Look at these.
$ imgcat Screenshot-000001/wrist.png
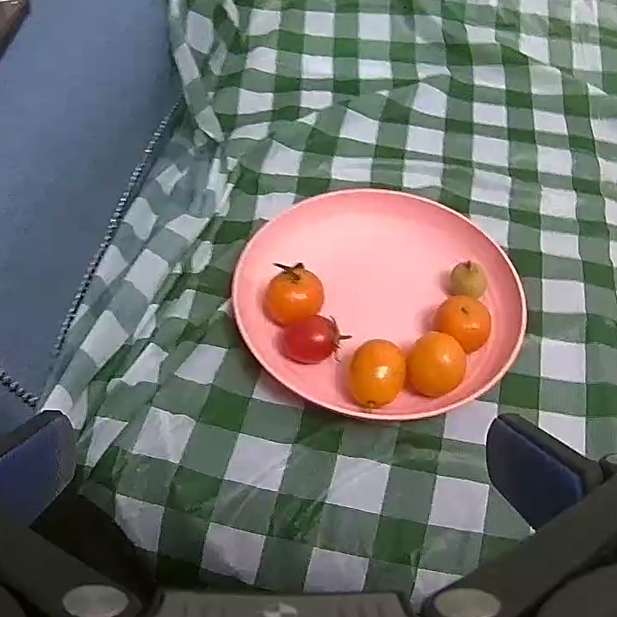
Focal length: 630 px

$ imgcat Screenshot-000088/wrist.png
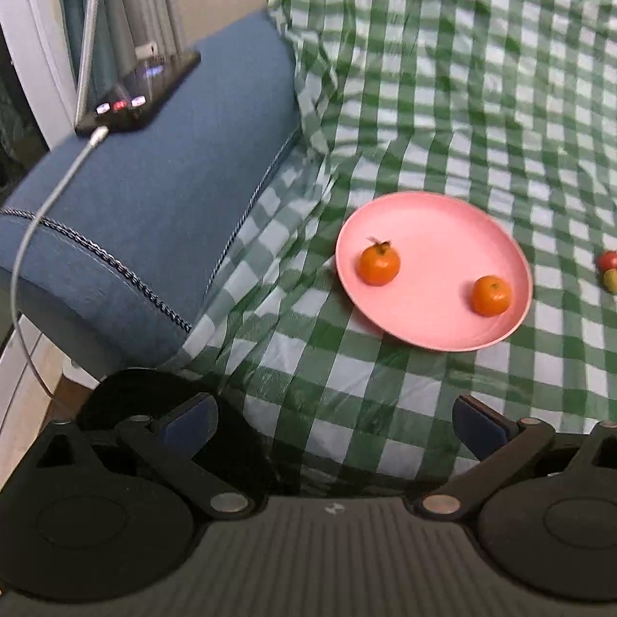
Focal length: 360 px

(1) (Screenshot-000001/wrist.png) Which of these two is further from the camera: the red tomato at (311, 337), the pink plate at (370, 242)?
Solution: pink plate
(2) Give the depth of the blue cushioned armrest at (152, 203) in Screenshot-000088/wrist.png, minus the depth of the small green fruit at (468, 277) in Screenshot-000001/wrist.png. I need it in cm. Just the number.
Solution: -20.5
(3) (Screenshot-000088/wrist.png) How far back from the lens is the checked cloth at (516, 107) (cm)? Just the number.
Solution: 48.9
